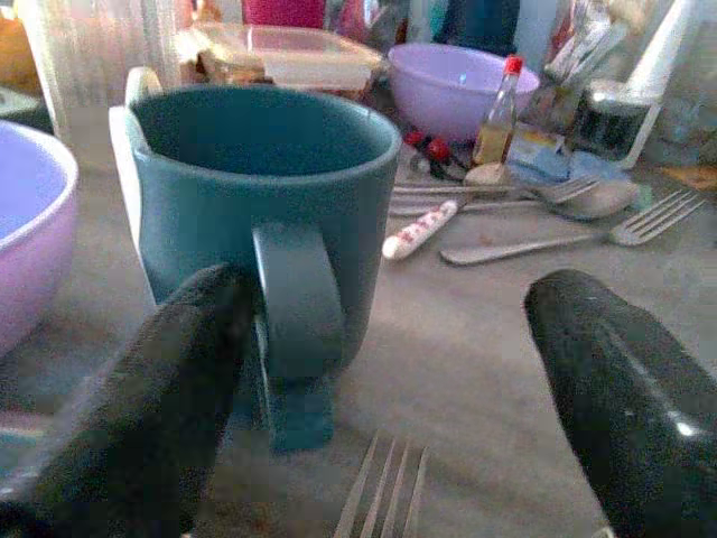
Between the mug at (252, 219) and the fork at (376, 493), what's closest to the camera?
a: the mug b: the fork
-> a
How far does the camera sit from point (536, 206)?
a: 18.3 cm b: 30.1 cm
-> b
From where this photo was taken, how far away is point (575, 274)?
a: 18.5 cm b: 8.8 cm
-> b
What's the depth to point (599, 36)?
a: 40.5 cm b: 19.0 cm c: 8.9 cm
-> a
